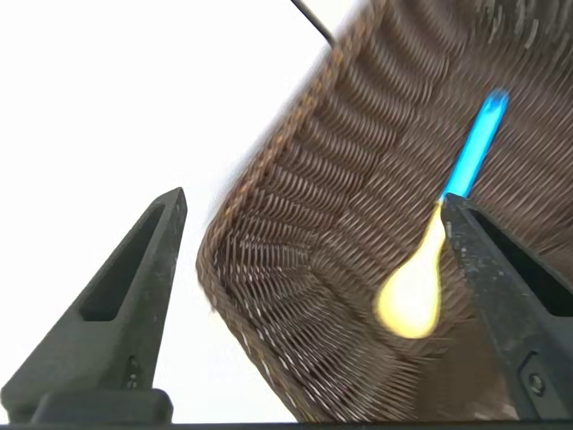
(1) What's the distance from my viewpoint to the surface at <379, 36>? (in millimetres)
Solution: 242 mm.
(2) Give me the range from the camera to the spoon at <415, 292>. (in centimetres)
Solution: 28.8 cm.
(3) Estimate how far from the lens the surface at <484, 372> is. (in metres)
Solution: 0.206 m.
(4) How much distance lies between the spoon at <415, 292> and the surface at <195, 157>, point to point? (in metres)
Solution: 0.187 m.
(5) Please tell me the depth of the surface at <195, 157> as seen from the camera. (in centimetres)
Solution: 24.3 cm.
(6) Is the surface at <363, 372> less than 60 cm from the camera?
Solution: Yes.
